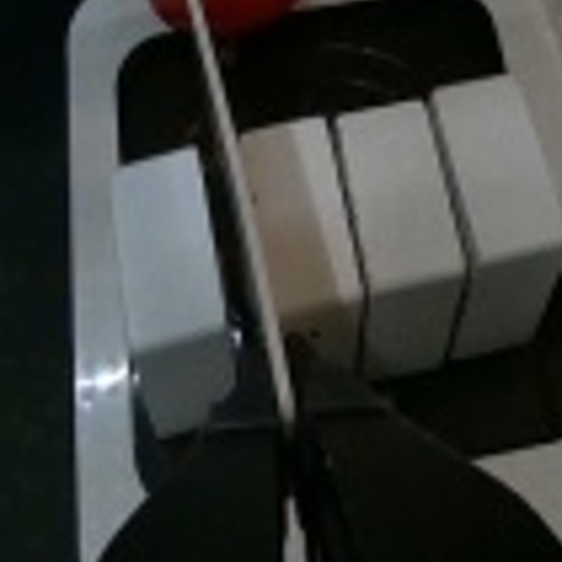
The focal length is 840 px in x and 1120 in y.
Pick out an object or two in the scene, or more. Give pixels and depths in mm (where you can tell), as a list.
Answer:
- knife blade (232, 120)
- sushi roll (388, 243): 193 mm

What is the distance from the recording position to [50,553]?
8.66 inches

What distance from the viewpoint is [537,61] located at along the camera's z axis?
0.242m

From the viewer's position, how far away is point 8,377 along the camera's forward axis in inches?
9.38

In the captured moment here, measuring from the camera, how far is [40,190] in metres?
0.261

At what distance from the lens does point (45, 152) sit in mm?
266

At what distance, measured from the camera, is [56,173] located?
263 millimetres

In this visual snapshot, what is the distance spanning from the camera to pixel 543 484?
0.654ft

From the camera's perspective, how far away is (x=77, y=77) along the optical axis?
0.243m

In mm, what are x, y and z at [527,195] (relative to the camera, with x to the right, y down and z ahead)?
(57, -15, 195)

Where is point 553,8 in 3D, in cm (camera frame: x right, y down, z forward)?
(8.2, -6.2, 25.2)
